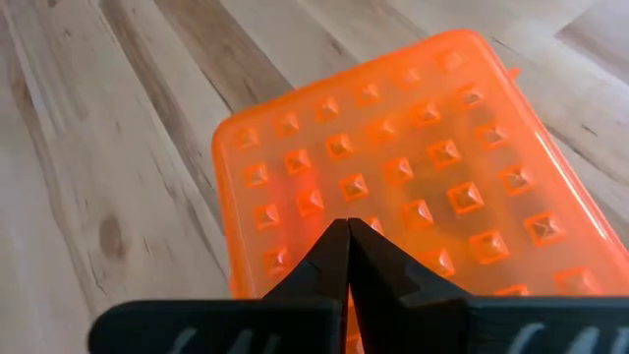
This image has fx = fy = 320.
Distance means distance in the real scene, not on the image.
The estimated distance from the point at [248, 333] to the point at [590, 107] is 19.6 cm.
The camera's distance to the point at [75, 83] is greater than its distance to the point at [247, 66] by 3.1 cm.
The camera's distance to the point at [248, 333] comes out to 3.5 cm.
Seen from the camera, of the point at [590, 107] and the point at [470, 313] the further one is the point at [590, 107].
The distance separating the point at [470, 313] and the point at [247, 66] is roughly 20.2 cm.
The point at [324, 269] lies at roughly 6.9 cm from the camera.
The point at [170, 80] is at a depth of 21.6 cm.
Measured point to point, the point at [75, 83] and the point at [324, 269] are 26.7 cm apart.
